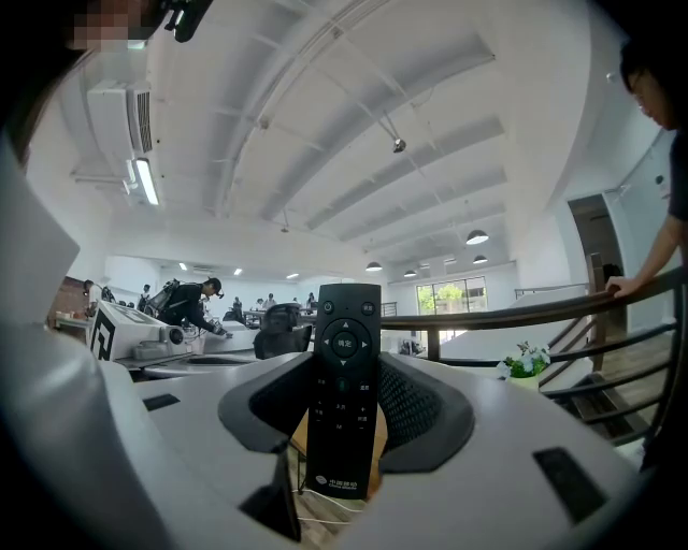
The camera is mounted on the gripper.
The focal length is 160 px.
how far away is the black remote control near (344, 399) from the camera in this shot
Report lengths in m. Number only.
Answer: 0.091
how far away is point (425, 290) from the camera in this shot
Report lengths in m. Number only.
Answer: 5.669
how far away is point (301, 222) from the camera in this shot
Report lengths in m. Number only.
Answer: 4.544
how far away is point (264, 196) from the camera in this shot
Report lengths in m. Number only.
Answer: 3.287
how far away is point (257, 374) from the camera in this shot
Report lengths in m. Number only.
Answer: 0.064
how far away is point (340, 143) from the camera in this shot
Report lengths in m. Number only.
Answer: 2.251
